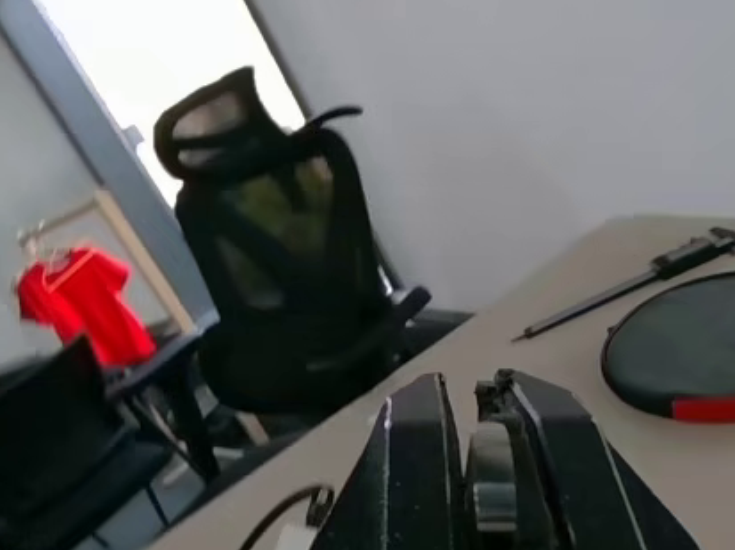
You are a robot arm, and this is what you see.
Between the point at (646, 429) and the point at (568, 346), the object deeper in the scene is the point at (568, 346).
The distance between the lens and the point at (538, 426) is 7 cm.
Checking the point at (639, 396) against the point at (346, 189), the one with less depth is the point at (639, 396).
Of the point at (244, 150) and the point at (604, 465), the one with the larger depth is the point at (244, 150).
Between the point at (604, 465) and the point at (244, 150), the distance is 121 cm.
